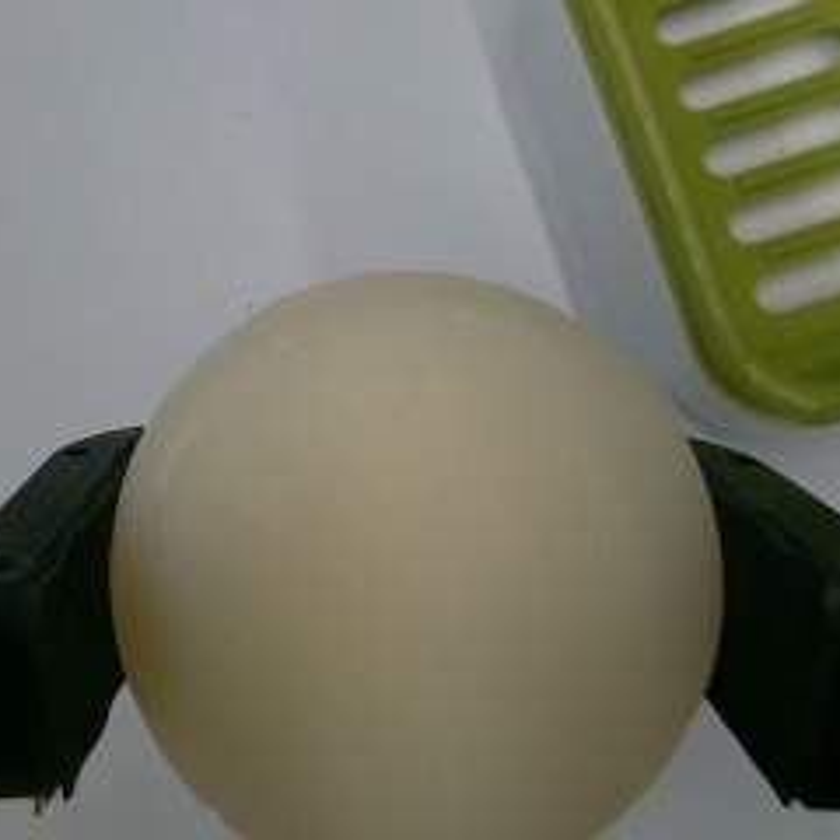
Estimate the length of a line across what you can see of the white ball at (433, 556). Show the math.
Real size ≈ 6.2 cm
Endpoints: (113, 556), (715, 556)
Size in pixels = 715 − 113 = 602 px
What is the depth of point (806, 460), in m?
0.18
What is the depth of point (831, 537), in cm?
7.1
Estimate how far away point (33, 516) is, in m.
0.08
